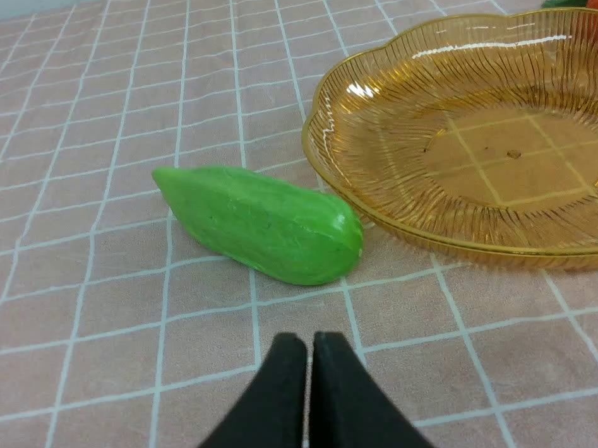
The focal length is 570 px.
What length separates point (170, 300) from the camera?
29.8 centimetres

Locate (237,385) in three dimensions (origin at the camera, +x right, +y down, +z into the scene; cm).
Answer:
(-2.7, 7.3, 25.4)

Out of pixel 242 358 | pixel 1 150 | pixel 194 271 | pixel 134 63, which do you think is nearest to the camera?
pixel 242 358

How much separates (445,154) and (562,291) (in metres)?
0.12

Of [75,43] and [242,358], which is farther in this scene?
[75,43]

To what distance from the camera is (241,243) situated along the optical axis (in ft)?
0.93

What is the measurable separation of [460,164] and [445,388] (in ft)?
0.51

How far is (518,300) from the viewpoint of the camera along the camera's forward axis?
0.875 ft

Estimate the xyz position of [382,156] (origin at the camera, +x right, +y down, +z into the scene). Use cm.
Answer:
(5.2, -4.2, 35.6)

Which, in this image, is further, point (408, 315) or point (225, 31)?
point (225, 31)

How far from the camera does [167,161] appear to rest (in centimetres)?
39.7

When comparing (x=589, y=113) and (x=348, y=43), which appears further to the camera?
(x=348, y=43)

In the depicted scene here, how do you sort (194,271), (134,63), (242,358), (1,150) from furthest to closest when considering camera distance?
(134,63) → (1,150) → (194,271) → (242,358)

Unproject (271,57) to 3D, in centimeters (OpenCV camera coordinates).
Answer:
(-2.4, -14.5, 49.8)

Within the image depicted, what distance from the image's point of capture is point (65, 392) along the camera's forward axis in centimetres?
26.6

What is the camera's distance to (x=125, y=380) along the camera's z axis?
265 millimetres

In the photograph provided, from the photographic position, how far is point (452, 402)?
23.3cm

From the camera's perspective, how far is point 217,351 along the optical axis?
270 millimetres

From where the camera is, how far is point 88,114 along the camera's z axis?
1.532ft

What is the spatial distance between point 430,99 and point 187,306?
21.9cm

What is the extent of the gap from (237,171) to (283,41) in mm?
262

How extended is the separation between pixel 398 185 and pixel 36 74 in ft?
1.27
